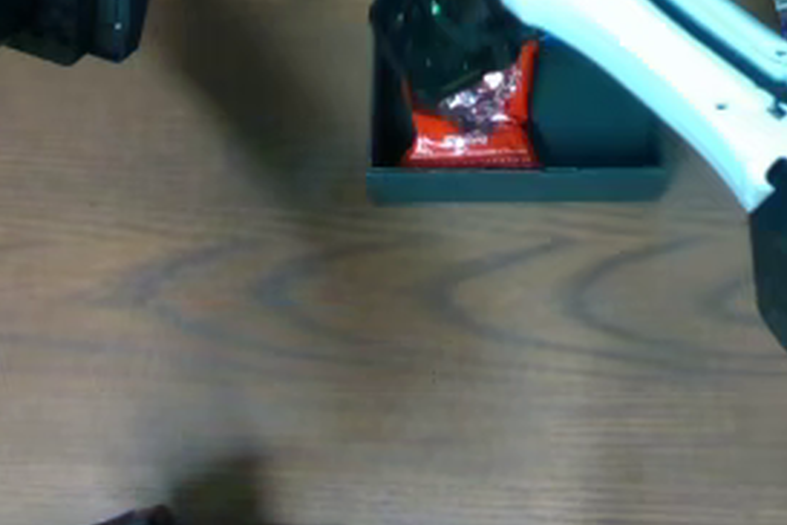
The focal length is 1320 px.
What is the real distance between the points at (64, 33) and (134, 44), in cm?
3.9
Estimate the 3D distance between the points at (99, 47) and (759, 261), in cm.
38.4
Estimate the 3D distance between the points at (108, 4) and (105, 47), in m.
0.028
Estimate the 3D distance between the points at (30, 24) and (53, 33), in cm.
1.2
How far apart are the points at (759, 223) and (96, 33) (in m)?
0.389
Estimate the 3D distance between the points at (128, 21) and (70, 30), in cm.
2.9
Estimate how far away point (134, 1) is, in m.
0.688
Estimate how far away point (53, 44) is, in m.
0.685
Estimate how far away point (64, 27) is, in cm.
67.7
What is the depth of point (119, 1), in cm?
68.5
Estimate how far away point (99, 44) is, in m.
0.703
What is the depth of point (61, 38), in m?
0.681
